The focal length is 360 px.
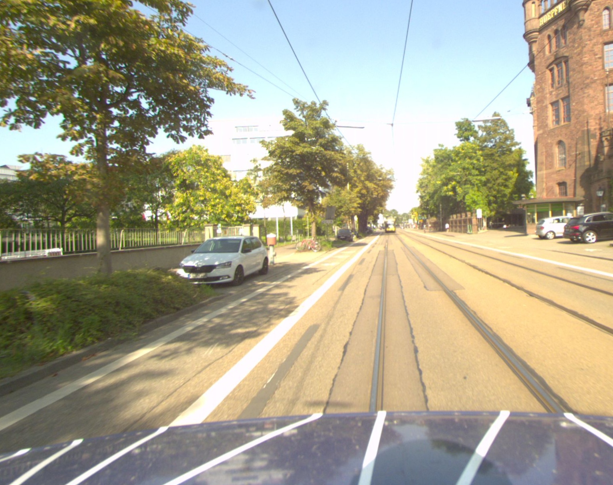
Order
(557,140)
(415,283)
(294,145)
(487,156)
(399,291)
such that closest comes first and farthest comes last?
(399,291), (415,283), (294,145), (557,140), (487,156)

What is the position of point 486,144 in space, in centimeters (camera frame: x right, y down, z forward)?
(3233, -1754, 5920)

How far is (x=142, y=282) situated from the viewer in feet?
26.5

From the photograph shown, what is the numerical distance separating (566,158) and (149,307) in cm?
3410

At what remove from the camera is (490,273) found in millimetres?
10532

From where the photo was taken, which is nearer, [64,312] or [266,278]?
[64,312]

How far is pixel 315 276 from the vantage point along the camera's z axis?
1283 centimetres

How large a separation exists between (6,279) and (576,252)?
794 inches

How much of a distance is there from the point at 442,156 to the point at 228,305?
196 feet

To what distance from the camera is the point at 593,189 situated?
25.3 m

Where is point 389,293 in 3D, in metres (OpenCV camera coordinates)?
(2.06, 1.23, 8.57)

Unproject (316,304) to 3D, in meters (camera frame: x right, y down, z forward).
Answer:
(0.31, 1.35, 8.18)

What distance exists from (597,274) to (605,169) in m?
20.1

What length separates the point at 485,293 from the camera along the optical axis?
7.68 m

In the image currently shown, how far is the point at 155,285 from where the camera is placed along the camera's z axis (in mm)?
8121

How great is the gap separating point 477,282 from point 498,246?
14.5 m

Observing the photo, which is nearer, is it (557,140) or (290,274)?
(290,274)

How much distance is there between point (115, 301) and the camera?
6639 mm

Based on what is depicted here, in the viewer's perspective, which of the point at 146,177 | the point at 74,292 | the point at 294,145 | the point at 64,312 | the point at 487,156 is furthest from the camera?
the point at 487,156

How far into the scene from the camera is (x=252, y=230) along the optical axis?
2628 centimetres

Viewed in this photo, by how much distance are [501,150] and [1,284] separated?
212 ft

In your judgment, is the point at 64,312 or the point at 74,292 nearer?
the point at 64,312

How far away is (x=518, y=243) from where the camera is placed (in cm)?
2336
